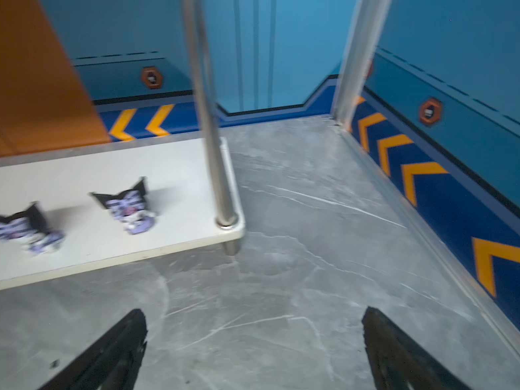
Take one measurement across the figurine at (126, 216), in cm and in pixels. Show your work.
Physical span ≈ 5.1 cm
Edges: (119, 192), (132, 234)
Apparent span = √((132 − 119)² + (234 − 192)²) = 44 px
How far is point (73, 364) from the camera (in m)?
0.07
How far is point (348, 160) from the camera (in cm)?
45.9
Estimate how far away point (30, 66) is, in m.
0.41
